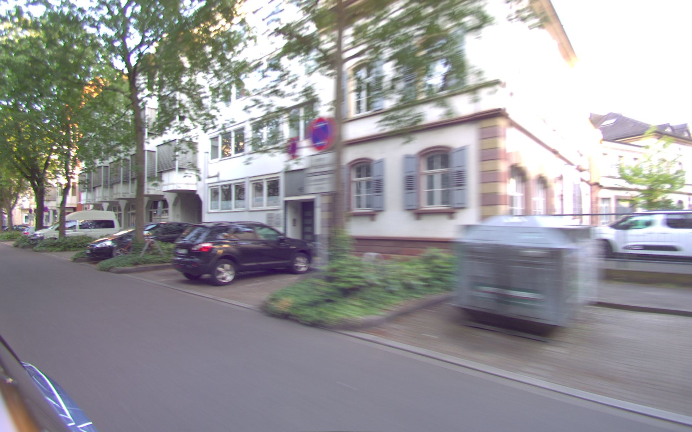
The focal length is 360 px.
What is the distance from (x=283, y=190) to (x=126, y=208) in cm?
1804

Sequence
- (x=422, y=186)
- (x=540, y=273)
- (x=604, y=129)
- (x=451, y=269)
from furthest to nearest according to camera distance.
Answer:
1. (x=604, y=129)
2. (x=422, y=186)
3. (x=451, y=269)
4. (x=540, y=273)

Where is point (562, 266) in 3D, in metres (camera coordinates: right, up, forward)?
(2.76, -0.63, 4.47)

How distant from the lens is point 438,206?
37.6ft

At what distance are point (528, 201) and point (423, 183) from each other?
4062mm

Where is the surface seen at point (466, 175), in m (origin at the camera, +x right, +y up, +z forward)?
(3.74, 1.14, 10.65)

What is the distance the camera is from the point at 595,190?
26.9 meters

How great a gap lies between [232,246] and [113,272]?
16.8ft

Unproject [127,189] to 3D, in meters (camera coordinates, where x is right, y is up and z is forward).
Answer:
(-16.47, 1.89, 27.78)

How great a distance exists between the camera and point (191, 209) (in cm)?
2459

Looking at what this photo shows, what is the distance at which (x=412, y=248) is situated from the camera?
39.1 ft

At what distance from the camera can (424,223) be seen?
38.2 ft

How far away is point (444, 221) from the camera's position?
440 inches

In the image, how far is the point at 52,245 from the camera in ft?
66.0

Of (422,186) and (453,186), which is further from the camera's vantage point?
(422,186)

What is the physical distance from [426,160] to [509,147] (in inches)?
101

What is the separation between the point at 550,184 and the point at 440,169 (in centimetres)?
650

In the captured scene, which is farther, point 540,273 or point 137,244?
point 137,244

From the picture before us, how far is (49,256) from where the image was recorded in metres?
18.3

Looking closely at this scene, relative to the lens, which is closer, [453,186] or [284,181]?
[453,186]

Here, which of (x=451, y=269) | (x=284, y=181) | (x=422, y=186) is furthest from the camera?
(x=284, y=181)

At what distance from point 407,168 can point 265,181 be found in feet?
26.5

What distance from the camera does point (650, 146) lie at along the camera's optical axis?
89.0ft
